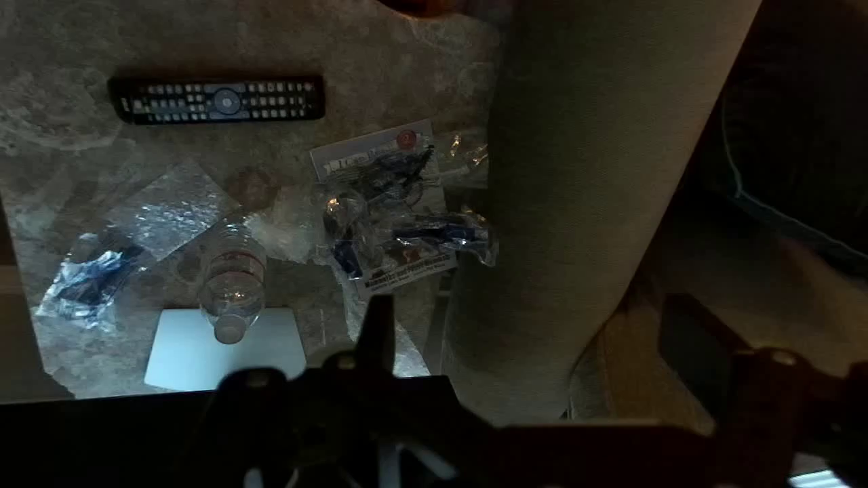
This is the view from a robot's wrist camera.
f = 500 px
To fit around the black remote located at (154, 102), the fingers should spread 4.4 centimetres.
